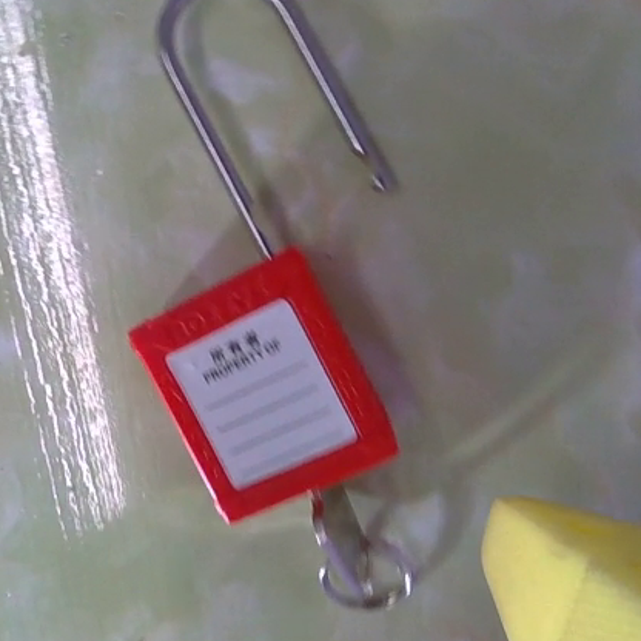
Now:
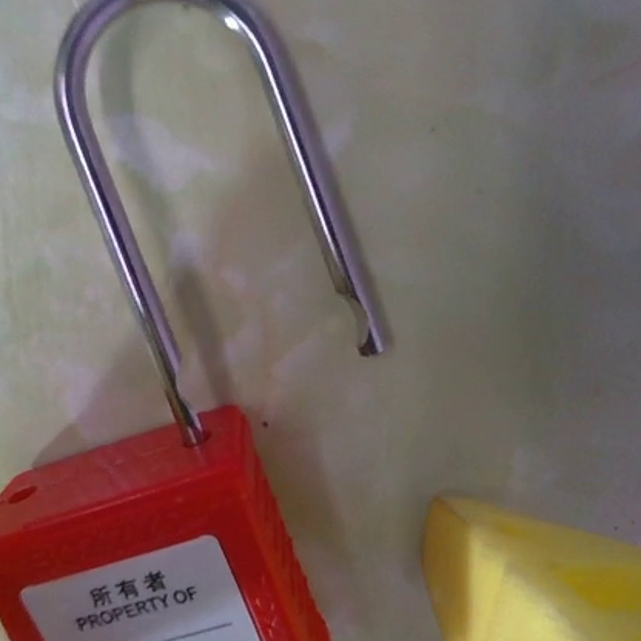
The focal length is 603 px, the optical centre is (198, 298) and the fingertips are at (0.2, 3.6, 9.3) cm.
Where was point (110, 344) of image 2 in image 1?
[216, 214]
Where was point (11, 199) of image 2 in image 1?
[145, 124]
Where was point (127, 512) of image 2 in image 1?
[228, 291]
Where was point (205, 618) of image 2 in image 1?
[288, 361]
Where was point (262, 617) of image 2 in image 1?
[324, 353]
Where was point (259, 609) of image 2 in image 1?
[322, 348]
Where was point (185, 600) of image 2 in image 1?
[273, 350]
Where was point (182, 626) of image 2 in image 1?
[273, 369]
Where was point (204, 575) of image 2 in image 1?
[284, 331]
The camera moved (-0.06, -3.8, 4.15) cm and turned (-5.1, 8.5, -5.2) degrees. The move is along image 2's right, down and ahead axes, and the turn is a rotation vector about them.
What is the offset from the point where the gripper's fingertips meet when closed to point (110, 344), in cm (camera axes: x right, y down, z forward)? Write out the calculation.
In image 1: (216, 214)
Lens distortion: small
With the camera's turn undone = (216, 214) rotated by (5.1, -8.5, 5.2) degrees = (136, 156)
Parallax in y = 156 - 344 = -188 px
Pixels from centre = 156 - 298 = -142 px
Depth = (focal length × move down - pixels from centre × move ahead) / parallax = (603 × (-3.8) - (-142) × 4.15) / (-188) = (-2291.4 - (-589.3)) / (-188) = -1702.1 / (-188) = 9.1 cm
Right of the camera = (x - centre x) × depth / focal length = (110 - 198) × 9.1 / 603 = -1.3 cm
Down from the camera = (y - centre y) × depth / focal length = (344 - 298) × 9.1 / 603 = 0.7 cm
Offset = (right, down, depth) - fingertips = (-1.3, 0.7, 9.1) - (0.2, 3.6, 9.3) = (-1.5, -2.9, -0.2) cm
Between the fingers? no
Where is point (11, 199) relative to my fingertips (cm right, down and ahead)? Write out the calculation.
In image 1: (145, 124)
Lens distortion: small
With the camera's turn undone = (145, 124) rotated by (5.1, -8.5, 5.2) degrees = (70, 51)
Parallax in y = 51 - 199 = -148 px
Pixels from centre = 51 - 298 = -247 px
Depth = (focal length × move down - pixels from centre × move ahead) / parallax = (603 × (-3.8) - (-247) × 4.15) / (-148) = (-2291.4 - (-1025.05)) / (-148) = -1266.35 / (-148) = 8.6 cm
Right of the camera = (x - centre x) × depth / focal length = (11 - 198) × 8.6 / 603 = -2.7 cm
Down from the camera = (y - centre y) × depth / focal length = (199 - 298) × 8.6 / 603 = -1.4 cm
Offset = (right, down, depth) - fingertips = (-2.7, -1.4, 8.6) - (0.2, 3.6, 9.3) = (-2.9, -5.0, -0.7) cm
Between the fingers? no
